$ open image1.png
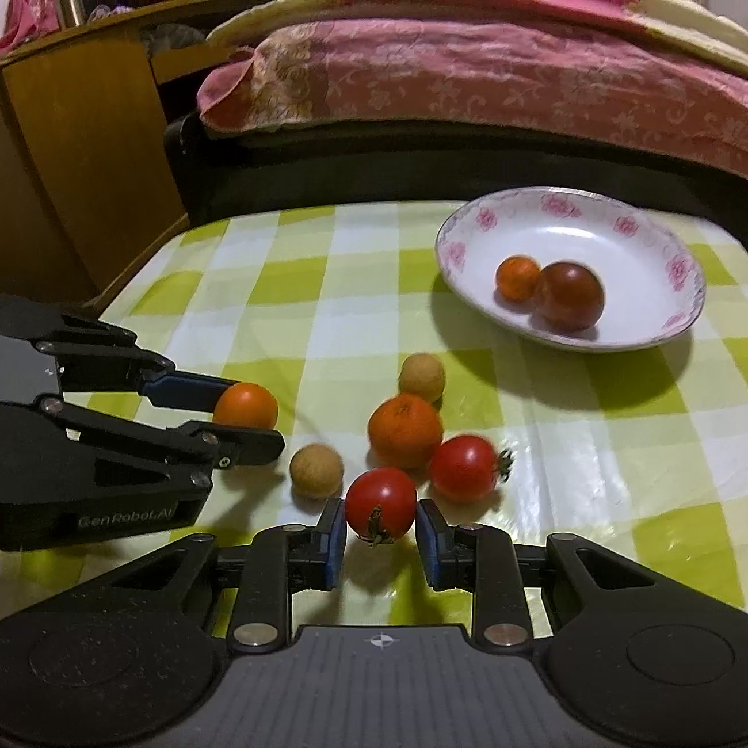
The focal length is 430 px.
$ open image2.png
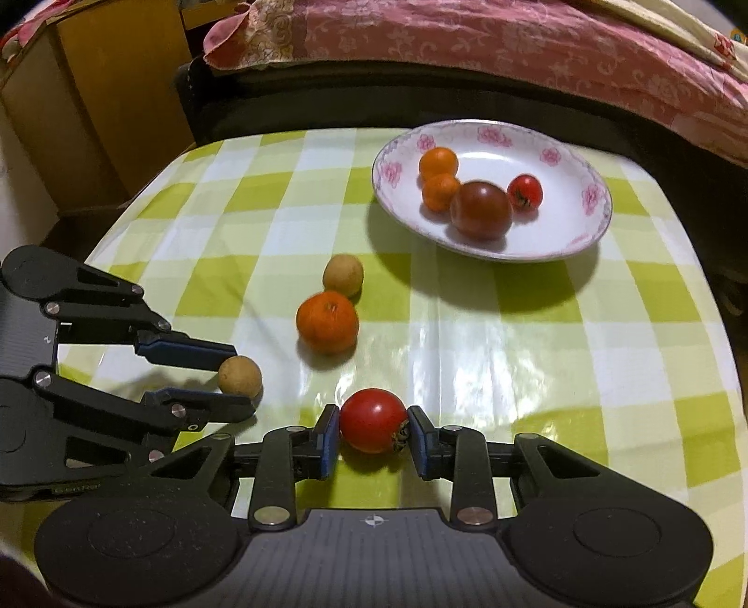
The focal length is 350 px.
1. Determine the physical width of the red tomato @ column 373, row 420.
2.5 cm
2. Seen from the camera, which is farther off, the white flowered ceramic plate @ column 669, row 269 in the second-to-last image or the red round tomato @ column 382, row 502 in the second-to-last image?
The white flowered ceramic plate
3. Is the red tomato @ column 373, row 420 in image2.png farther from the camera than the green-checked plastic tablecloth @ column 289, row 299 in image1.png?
No
